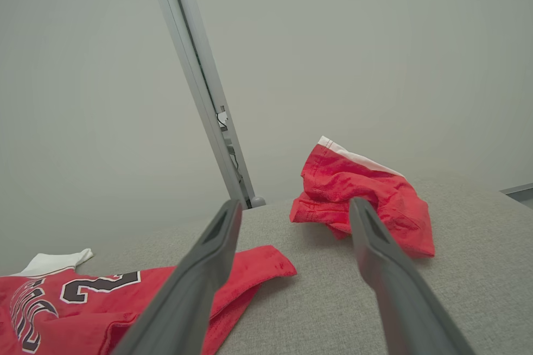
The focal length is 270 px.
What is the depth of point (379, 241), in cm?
8.2
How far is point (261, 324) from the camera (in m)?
0.227
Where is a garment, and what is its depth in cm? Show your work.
Location: (343, 176)
Edge pixels: (302, 177), (430, 223)
Span in pixels = sqrt((430 - 302)**2 + (223 - 177)**2) = 136 px
Physical span ~ 13.9 cm
Distance from the camera = focal length * physical span / span in pixels = 270 * 13.9 / 136 = 27.6 cm
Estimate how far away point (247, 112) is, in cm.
65.9
